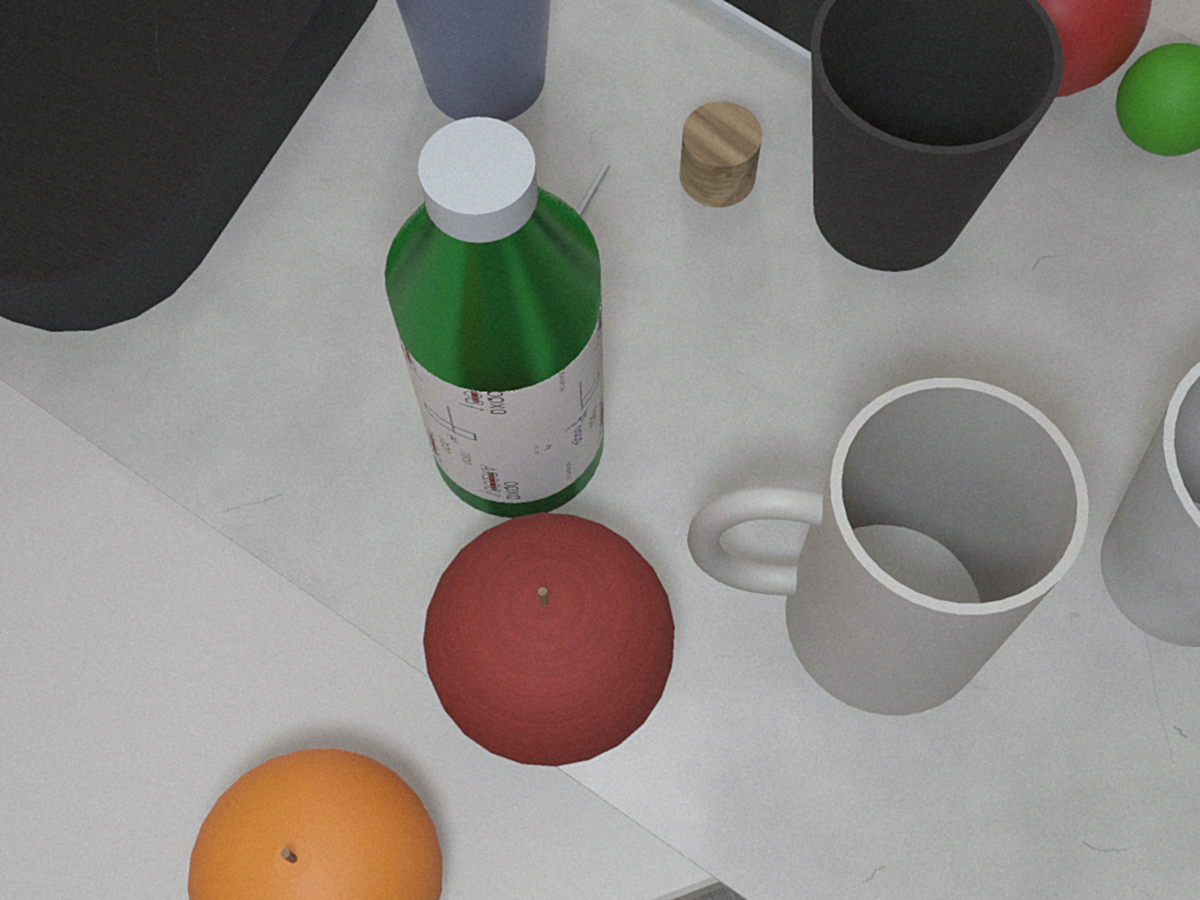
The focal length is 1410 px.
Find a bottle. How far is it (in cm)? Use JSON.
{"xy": [500, 323], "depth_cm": 38.6}
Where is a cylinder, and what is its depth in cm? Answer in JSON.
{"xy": [720, 154], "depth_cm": 53.1}
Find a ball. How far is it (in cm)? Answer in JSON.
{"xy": [1162, 100], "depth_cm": 52.8}
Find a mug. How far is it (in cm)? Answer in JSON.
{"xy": [928, 521], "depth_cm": 48.2}
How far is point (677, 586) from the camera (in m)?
0.49
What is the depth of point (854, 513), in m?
0.48
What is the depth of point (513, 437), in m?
0.44
